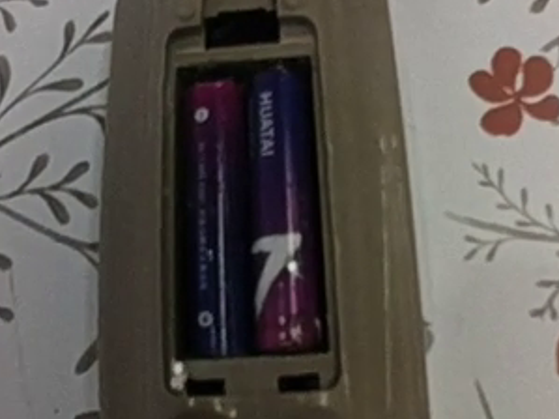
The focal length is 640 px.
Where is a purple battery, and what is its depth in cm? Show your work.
Position in the image: (286, 255)
Edges: (279, 66), (289, 352)
Size in the image = √((289 − 279)² + (352 − 66)²) = 286 px
True size ≈ 4.3 cm
Distance = focal length × true size / size in the image = 640 × 4.3 / 286 = 9.6 cm
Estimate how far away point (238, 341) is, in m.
0.086
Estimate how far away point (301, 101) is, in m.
0.095
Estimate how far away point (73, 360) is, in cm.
10.8
